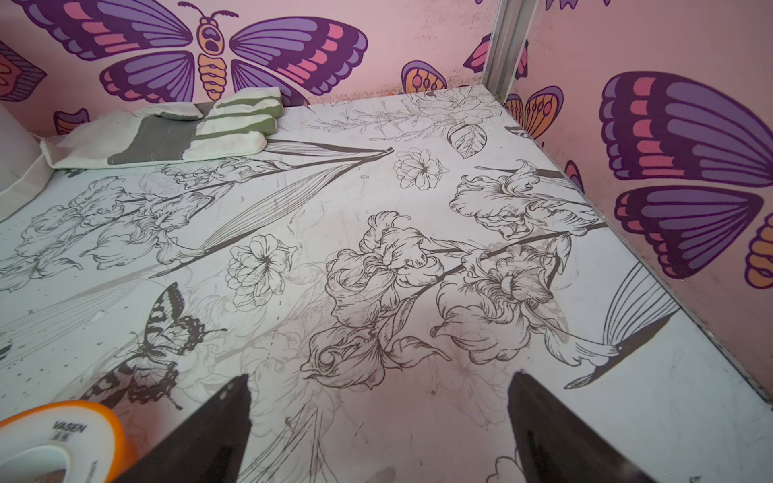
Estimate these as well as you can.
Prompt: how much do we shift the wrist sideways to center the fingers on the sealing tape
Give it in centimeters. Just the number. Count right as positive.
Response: -15.2

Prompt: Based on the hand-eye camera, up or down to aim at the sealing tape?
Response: down

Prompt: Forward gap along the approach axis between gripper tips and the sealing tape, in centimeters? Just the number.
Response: 1.4

